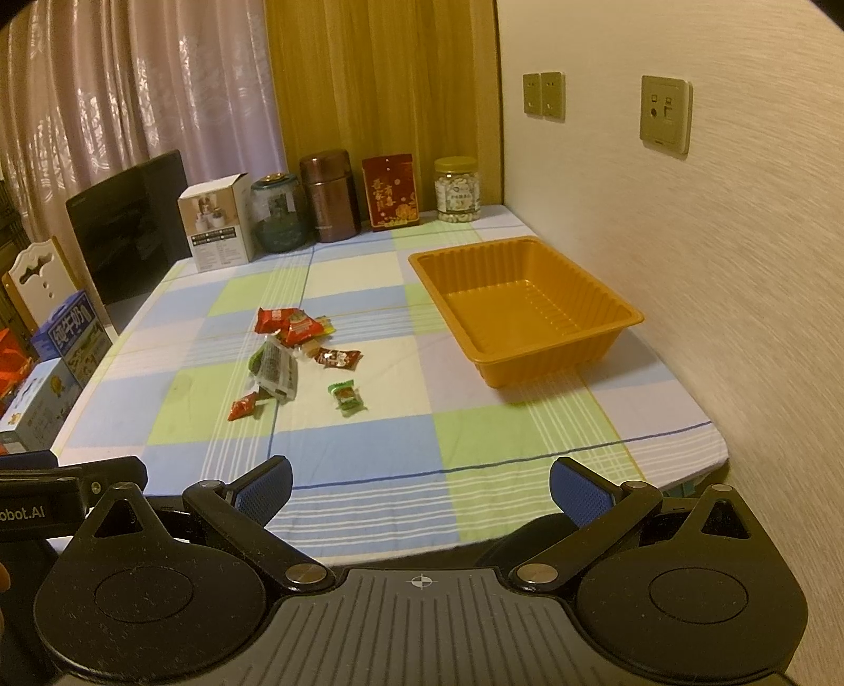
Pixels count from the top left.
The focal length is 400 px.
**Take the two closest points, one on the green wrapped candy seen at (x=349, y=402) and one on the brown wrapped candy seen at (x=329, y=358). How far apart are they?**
1.6 inches

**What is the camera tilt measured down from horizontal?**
36 degrees

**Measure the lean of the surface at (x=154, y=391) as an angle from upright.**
90 degrees

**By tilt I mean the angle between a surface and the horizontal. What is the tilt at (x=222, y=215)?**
89 degrees

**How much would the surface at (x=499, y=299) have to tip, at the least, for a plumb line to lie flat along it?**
89 degrees

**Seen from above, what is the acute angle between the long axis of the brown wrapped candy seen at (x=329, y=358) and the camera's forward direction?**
81 degrees

